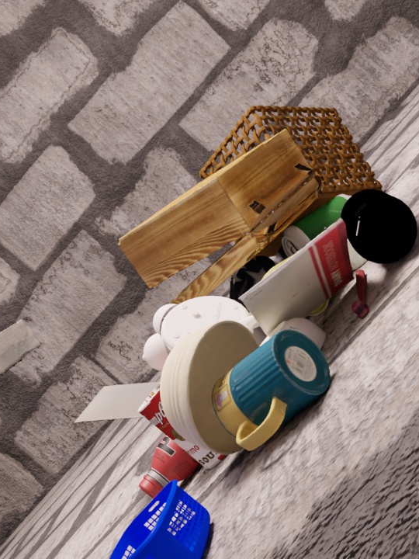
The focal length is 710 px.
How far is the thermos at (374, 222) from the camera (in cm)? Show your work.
Edge pixels: (341, 218), (415, 218)
Physical size parallel to the image plane ≈ 9.7 cm
Size in pixels = 415 - 341 = 74 px
Depth = focal length * physical size / size in pixels = 710 * 9.7 / 74 = 93.1 cm
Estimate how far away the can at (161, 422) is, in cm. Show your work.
Edge pixels: (146, 397), (214, 467)
Physical size parallel to the image plane ≈ 12.5 cm
Size in pixels = sqrt((214 - 146)^2 + (467 - 397)^2) = 98 px
Depth = focal length * physical size / size in pixels = 710 * 12.5 / 98 = 90.6 cm
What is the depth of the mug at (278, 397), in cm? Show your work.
Edge pixels: (223, 426), (318, 348)
Physical size parallel to the image plane ≈ 12.9 cm
Size in pixels = sqrt((318 - 223)^2 + (426 - 348)^2) = 123 px
Depth = focal length * physical size / size in pixels = 710 * 12.9 / 123 = 74.5 cm
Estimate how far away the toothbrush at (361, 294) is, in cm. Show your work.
Edge pixels: (360, 269), (360, 318)
Physical size parallel to the image plane ≈ 6.3 cm
Size in pixels = 318 - 269 = 49 px
Depth = focal length * physical size / size in pixels = 710 * 6.3 / 49 = 91.3 cm
